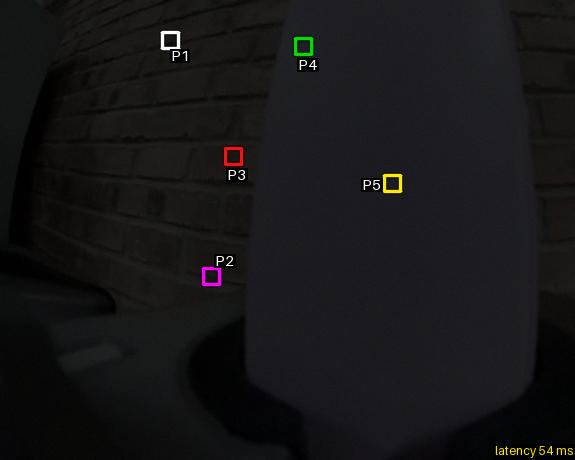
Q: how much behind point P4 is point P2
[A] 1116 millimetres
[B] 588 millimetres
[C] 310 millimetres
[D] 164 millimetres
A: C
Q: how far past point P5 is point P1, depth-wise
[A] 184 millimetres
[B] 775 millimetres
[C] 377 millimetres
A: C
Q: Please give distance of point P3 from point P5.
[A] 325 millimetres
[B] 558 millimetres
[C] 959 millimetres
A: A
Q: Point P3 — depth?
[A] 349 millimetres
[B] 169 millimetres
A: A
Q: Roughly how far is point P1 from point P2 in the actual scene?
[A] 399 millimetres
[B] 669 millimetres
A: A
